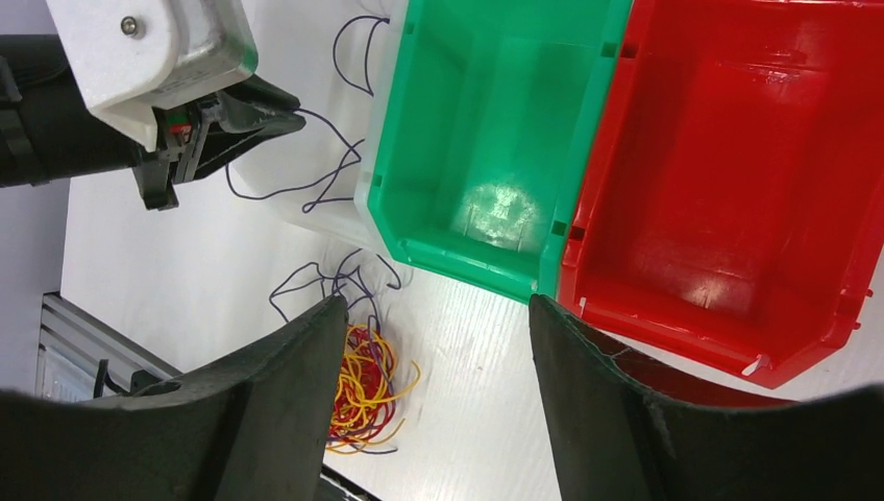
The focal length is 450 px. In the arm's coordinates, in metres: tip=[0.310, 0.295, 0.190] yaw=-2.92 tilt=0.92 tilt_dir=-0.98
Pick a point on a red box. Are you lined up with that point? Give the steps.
Red box: pixel (726, 239)
Where the gripper would land, going straight down: (534, 270)
Gap right in the picture ≈ 0.105 m
Gap up in the picture ≈ 0.019 m
Picture right, in the arm's axes = (cos(yaw), sin(yaw)) = (cos(-2.92), sin(-2.92)) = (-0.976, -0.220)
Picture up, in the arm's axes = (-sin(yaw), cos(yaw)) = (0.220, -0.976)
Move = gap right * picture right + gap up * picture up = 0.105 * (-0.976, -0.220) + 0.019 * (0.220, -0.976) = (-0.098, -0.042) m
Target = tip + move = (0.310, 0.295) + (-0.098, -0.042) = (0.212, 0.253) m
Distance to move = sqrt((-0.098)^2 + (-0.042)^2) = 0.107 m
Lined up (within 0.02 m)? 0.107 >= 0.02, so no
